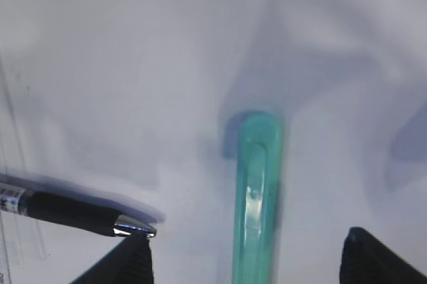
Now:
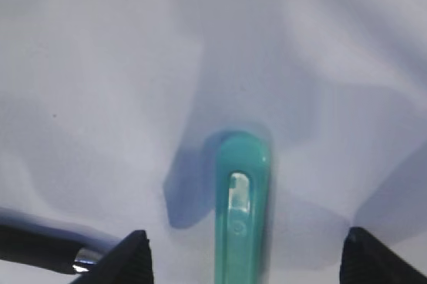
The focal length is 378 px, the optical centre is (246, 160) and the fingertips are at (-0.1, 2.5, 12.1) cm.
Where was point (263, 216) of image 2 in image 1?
[276, 182]
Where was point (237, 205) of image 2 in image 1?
[255, 176]
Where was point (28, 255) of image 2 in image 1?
[74, 219]
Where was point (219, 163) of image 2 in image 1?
[240, 139]
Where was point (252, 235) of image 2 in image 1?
[267, 200]
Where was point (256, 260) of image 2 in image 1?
[269, 222]
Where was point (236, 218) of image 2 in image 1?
[253, 186]
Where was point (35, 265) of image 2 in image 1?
[81, 228]
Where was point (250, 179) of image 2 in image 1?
[266, 151]
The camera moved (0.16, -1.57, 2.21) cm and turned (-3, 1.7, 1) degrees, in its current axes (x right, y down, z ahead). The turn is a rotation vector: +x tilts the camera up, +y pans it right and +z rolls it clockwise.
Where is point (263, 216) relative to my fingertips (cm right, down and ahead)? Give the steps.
In image 1: (276, 182)
Lens distortion: small
Corrected for the turn = (276, 182) rotated by (3, -1.7, -1) degrees = (265, 162)
Shift in y = 162 − 216 = -54 px
Pixels from centre = 162 − 160 = 2 px
Depth = (focal length × move down − pixels from centre × move ahead) ÷ shift = (378 × (-1.57) − 2 × 2.21) ÷ (-54) = (-593.46 − 4.42) ÷ (-54) = -597.88 ÷ (-54) = 11.1 cm
Right of the camera = (x − centre x) × depth ÷ focal length = (263 − 246) × 11.1 ÷ 378 = 0.5 cm
Down from the camera = (y − centre y) × depth ÷ focal length = (216 − 160) × 11.1 ÷ 378 = 1.6 cm
Offset = (right, down, depth) − fingertips = (0.5, 1.6, 11.1) − (-0.1, 2.5, 12.1) = (0.6, -0.9, -1.0) cm
Would the fingertips close on that exact spot? maybe
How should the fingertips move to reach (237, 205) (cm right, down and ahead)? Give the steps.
In image 1: (255, 176)
Lens distortion: small
Corrected for the turn = (255, 176) rotated by (3, -1.7, -1) degrees = (244, 156)
Shift in y = 156 − 205 = -49 px
Pixels from centre = 156 − 160 = -4 px
Depth = (focal length × move down − pixels from centre × move ahead) ÷ shift = (378 × (-1.57) − (-4) × 2.21) ÷ (-49) = (-593.46 − (-8.84)) ÷ (-49) = -584.62 ÷ (-49) = 11.9 cm
Right of the camera = (x − centre x) × depth ÷ focal length = (237 − 246) × 11.9 ÷ 378 = -0.3 cm
Down from the camera = (y − centre y) × depth ÷ focal length = (205 − 160) × 11.9 ÷ 378 = 1.4 cm
Offset = (right, down, depth) − fingertips = (-0.3, 1.4, 11.9) − (-0.1, 2.5, 12.1) = (-0.2, -1.1, -0.2) cm
Would the fingertips close on that exact spot? maybe
